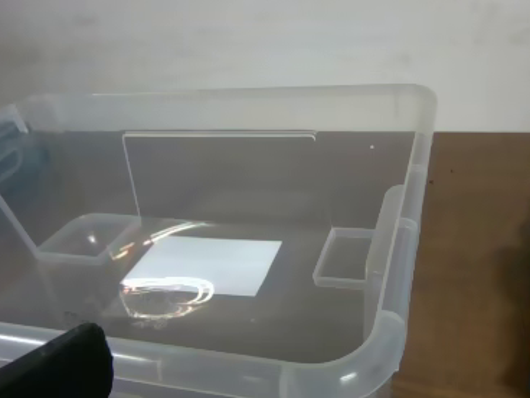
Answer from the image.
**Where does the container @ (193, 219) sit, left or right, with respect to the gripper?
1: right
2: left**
2: left

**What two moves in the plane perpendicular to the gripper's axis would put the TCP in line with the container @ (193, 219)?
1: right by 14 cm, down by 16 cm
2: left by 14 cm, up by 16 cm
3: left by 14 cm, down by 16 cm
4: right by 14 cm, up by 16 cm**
3: left by 14 cm, down by 16 cm

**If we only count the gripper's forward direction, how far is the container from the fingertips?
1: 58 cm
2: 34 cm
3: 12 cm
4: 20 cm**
2: 34 cm

